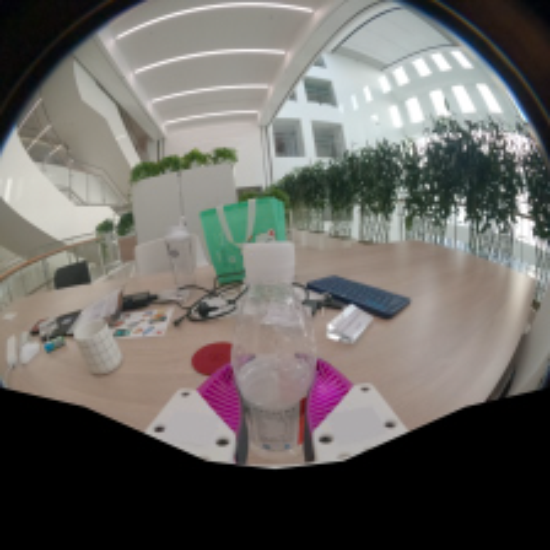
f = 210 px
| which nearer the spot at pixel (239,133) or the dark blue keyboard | the dark blue keyboard |
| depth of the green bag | 65 cm |
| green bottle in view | nope |
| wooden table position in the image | (430,315) |
